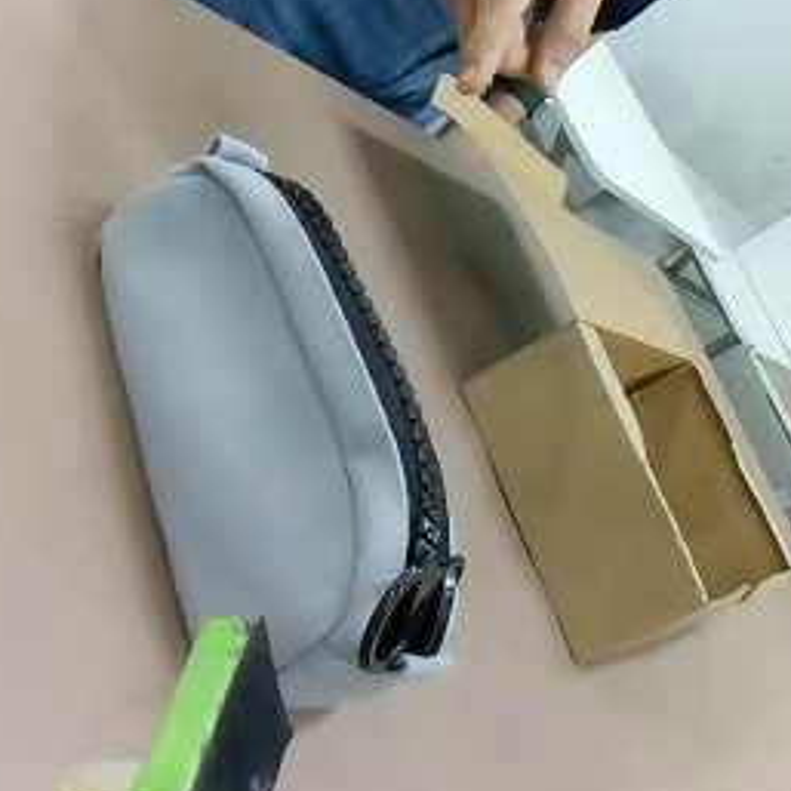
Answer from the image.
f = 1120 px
left or right: which way should the box at (589, 503) move to be centred horizontally in the shot? left
Does the pouch span less than 0.06 m in width? no
To get to the pouch, must the box at (589, 503) move right or left in the picture? left
Depth from the camera, the pouch as reference: is the box at (589, 503) farther or closer? farther
